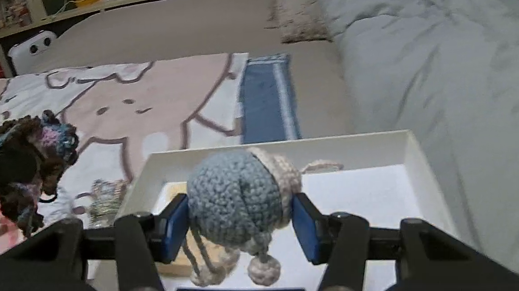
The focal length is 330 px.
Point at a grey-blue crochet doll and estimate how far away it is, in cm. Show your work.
Pixel: (240, 192)
Edges: (189, 214), (290, 220)
Apparent size = sqrt((290 - 189)**2 + (220 - 214)**2) = 101 px
True size ~ 4.1 cm
Depth = focal length * true size / apparent size = 330 * 4.1 / 101 = 13.4 cm
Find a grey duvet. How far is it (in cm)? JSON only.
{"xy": [460, 27], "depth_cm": 37.9}
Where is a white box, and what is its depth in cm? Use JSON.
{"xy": [386, 182], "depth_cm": 35.2}
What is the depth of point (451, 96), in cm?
31.7
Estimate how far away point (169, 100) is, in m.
0.570
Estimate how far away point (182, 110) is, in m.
0.539
